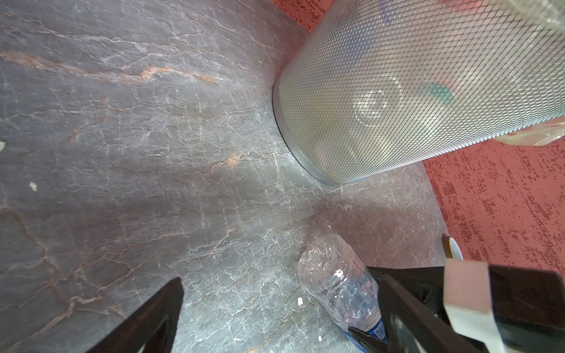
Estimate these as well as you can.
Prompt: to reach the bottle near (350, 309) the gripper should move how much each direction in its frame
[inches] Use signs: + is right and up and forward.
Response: (2.7, -4.3, 2.2)

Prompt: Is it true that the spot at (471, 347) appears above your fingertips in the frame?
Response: no

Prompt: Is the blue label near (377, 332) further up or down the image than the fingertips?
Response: down

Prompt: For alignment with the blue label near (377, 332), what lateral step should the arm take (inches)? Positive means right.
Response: 3.7

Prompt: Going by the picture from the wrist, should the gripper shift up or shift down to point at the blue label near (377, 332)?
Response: down

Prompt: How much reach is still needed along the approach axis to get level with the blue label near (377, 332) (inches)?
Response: 1.7

